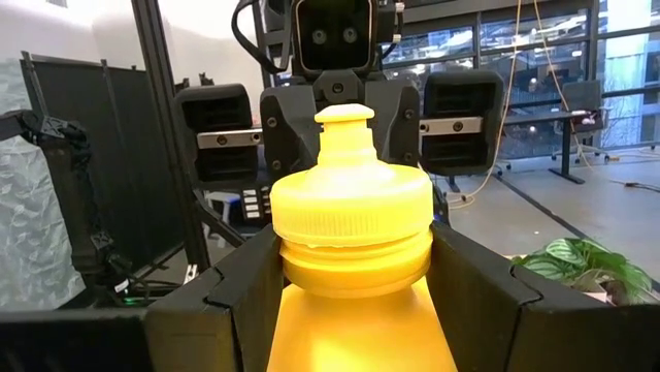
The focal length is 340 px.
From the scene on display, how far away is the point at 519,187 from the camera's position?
3.955m

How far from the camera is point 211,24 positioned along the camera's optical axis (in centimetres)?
346.6

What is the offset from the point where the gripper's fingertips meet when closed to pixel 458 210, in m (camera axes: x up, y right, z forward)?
(-0.266, 1.360, 3.400)

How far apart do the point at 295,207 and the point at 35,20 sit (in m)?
3.139

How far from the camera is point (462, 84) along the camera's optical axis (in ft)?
0.604

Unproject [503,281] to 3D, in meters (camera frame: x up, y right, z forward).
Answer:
(-0.020, 0.036, 0.067)

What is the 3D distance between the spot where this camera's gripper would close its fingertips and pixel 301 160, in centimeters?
5.0

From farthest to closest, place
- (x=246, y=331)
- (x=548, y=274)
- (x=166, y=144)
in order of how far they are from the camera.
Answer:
(x=166, y=144) → (x=548, y=274) → (x=246, y=331)

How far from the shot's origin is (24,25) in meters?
2.168

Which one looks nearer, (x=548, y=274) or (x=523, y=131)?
(x=548, y=274)

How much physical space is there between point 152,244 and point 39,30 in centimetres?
182.6

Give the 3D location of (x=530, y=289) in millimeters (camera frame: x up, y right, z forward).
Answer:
(-20, 39, 64)

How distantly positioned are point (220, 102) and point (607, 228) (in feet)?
11.260

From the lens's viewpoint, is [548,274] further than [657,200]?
No

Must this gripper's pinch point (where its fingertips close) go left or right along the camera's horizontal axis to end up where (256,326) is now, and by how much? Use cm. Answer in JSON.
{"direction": "left", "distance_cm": 2.7}

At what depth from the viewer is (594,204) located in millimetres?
3193

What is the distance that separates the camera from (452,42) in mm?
4078

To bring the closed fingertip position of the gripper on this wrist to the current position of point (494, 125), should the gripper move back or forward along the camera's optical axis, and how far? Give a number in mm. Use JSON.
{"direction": "forward", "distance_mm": 82}

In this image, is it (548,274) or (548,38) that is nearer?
(548,274)

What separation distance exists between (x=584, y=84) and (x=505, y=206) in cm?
189.4

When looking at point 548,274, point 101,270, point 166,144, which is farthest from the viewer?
point 101,270

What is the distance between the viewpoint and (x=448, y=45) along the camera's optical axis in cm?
409.0

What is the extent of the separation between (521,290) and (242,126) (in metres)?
0.172

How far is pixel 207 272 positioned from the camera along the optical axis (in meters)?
0.072

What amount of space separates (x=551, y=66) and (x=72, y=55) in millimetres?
4876

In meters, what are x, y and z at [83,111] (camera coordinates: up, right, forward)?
(0.526, -1.793, 2.434)

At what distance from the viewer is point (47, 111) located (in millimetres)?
2183
